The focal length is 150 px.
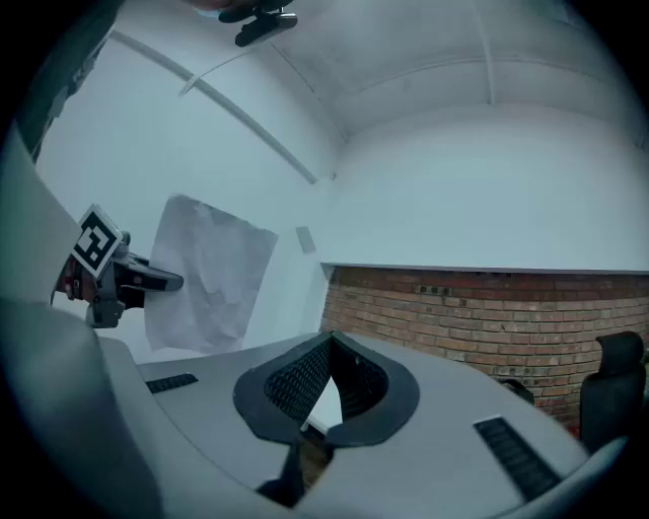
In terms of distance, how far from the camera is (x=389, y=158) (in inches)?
44.27

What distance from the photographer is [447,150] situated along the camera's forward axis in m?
0.819

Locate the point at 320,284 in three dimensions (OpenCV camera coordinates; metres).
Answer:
(-0.076, 0.203, 1.217)

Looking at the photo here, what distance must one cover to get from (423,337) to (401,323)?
5.97 inches

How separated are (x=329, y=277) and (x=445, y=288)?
0.852 m

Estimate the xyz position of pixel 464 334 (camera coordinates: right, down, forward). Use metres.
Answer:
(0.712, 0.397, 0.608)

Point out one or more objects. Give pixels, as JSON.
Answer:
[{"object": "brick wall", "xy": [477, 315]}]

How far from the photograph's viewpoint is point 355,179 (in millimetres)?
1277

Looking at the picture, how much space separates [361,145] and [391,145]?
38.8 centimetres

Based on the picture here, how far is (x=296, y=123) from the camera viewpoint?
105.4 cm

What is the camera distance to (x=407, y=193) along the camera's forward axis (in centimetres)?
93.3

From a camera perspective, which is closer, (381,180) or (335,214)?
(381,180)

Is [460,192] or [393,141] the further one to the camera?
[393,141]

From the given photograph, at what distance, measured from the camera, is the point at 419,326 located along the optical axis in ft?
2.528

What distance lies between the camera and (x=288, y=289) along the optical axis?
114.1 cm

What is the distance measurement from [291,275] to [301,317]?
0.334m

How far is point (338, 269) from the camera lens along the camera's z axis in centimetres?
126.7

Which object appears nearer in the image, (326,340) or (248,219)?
(326,340)
